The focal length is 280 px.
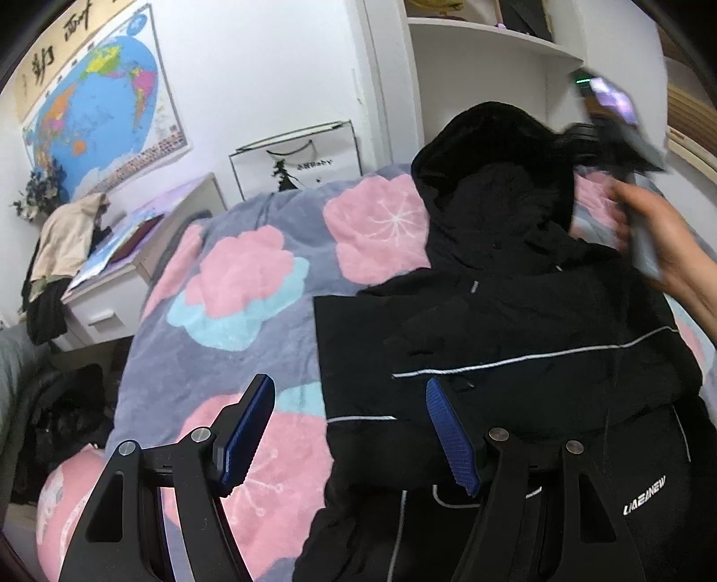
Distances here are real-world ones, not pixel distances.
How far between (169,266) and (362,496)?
54.6 cm

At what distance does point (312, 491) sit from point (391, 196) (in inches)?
19.51

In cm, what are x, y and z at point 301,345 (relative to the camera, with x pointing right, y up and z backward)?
(-6.4, -4.9, -33.6)

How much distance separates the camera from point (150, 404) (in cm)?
28.9

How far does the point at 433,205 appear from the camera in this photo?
418mm

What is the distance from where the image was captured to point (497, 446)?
0.07m

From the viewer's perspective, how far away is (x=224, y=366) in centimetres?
32.4

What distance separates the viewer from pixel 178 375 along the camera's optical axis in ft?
1.03

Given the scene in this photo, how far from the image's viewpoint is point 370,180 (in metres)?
0.54

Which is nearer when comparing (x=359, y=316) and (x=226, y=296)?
(x=359, y=316)

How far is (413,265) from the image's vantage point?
40.4 cm

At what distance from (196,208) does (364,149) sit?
49.4cm

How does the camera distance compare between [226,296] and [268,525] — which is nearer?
[268,525]

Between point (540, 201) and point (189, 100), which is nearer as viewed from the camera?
point (540, 201)

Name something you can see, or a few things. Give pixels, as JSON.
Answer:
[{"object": "white wall shelf", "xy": [488, 35]}]

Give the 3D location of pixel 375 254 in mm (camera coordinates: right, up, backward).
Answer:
(35, 83, -434)

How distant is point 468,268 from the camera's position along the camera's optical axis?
13.04 inches

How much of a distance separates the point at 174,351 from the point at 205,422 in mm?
133
